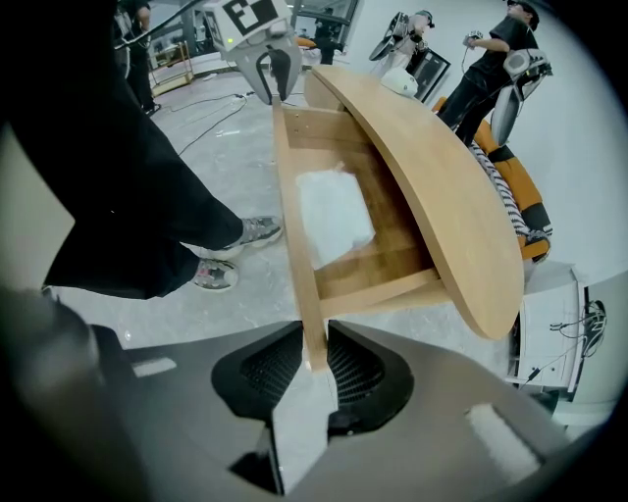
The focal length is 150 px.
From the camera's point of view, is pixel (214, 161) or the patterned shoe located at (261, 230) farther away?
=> pixel (214, 161)
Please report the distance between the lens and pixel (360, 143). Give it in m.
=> 0.290 m
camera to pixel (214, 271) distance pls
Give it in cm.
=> 41.8 cm
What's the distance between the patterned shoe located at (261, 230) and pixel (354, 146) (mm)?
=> 379 mm
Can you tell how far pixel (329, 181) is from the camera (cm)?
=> 16.9 cm
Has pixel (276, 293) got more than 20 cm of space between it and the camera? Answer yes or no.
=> yes
